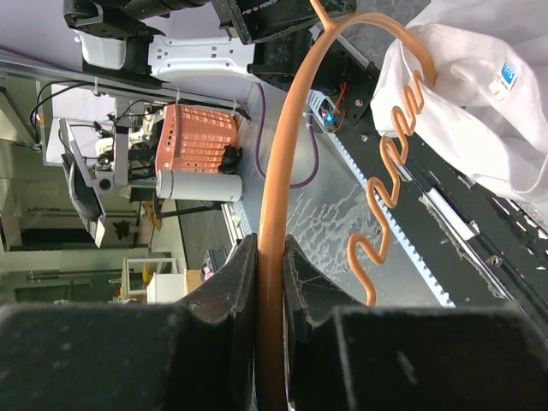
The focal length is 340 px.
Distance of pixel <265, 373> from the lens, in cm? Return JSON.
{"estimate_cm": 10.0}

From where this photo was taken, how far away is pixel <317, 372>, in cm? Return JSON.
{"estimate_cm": 5.6}

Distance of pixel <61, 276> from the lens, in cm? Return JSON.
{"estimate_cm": 490.0}

